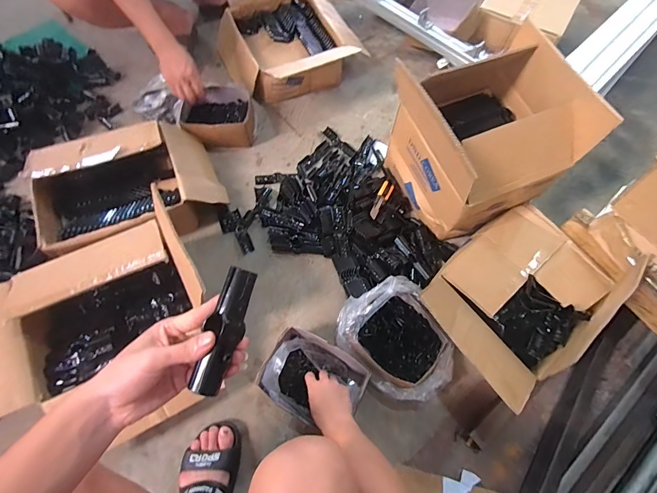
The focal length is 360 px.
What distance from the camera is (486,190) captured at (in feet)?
2.483

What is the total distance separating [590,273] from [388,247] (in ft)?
1.493

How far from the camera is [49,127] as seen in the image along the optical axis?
1.003m

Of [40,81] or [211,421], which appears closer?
[211,421]

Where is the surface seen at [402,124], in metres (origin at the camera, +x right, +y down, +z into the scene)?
(0.178, -0.296, 0.873)

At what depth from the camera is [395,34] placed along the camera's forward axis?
4.448 ft

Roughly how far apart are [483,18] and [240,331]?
132.0 centimetres

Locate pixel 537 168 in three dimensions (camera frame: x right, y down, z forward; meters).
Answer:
(0.445, -0.166, 0.770)

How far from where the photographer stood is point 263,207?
0.986 m

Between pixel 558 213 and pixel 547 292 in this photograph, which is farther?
pixel 558 213

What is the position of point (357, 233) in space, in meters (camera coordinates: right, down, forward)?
(0.075, -0.033, 0.924)

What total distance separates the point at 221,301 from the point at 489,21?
4.319 ft

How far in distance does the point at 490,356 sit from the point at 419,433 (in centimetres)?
25.3

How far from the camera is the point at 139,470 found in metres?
0.736

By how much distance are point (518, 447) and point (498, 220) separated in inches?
20.09

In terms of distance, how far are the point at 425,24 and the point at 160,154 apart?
898mm

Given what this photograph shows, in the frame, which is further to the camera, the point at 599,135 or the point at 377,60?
the point at 377,60

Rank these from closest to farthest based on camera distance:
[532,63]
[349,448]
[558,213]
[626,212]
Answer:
1. [349,448]
2. [626,212]
3. [532,63]
4. [558,213]

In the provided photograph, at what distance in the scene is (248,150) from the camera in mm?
1085

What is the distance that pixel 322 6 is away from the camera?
46.55 inches

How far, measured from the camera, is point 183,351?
1.154 feet

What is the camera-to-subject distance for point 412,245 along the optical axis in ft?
3.080

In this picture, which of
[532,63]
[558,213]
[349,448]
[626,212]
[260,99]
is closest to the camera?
[349,448]
